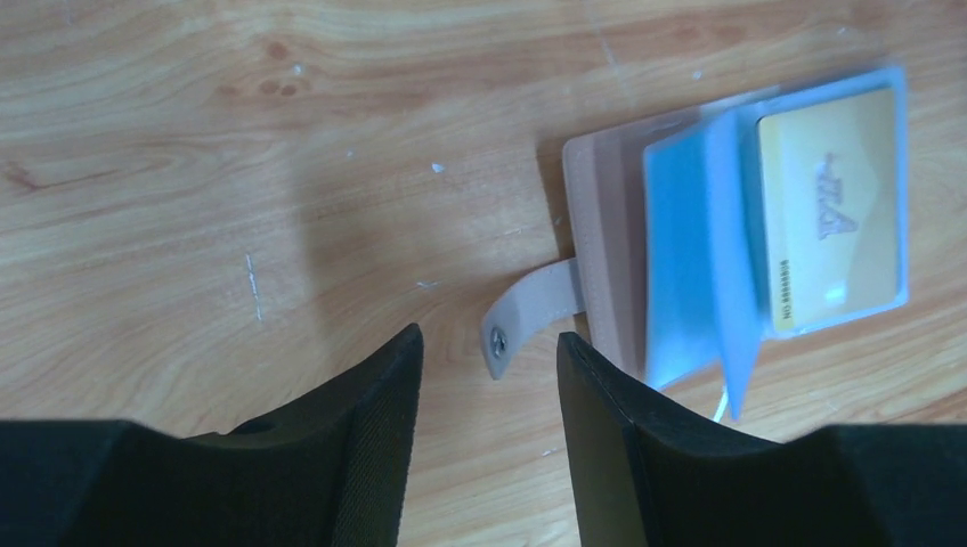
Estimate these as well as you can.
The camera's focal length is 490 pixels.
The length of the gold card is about 3.3 inches.
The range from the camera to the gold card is 7.1 inches.
